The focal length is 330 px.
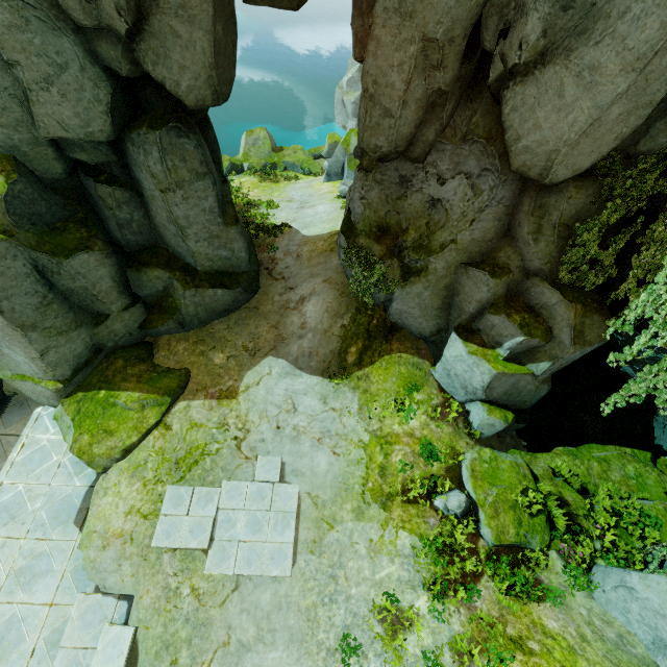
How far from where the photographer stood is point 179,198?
11.0 metres

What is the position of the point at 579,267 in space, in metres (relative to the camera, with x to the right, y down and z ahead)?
(6.63, -1.78, 8.98)

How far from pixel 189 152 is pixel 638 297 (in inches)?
512

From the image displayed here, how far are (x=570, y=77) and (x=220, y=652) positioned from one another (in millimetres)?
15067

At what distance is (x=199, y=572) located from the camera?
30.5 feet

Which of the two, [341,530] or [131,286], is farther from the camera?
[131,286]

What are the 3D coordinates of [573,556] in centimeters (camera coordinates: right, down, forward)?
(684, 633, 949)

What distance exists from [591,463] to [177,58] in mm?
17142

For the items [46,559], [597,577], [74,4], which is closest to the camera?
[74,4]

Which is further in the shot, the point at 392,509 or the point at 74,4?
the point at 392,509

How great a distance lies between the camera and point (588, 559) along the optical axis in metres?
9.47

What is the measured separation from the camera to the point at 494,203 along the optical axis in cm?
907

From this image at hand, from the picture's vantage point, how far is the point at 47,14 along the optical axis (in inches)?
282

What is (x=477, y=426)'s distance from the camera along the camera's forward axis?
1102 cm

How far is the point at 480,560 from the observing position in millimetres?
9391

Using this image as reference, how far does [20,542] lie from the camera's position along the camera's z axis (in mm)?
9859

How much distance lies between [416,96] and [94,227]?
1064 cm

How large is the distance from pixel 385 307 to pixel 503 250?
4.07 m

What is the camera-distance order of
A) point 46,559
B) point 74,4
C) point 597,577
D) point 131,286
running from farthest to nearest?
point 131,286 > point 46,559 > point 597,577 > point 74,4

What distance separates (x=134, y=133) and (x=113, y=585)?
41.9 ft

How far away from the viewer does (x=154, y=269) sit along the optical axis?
1251cm

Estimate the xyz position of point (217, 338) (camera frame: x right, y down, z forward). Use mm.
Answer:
(-4707, 190, 13508)
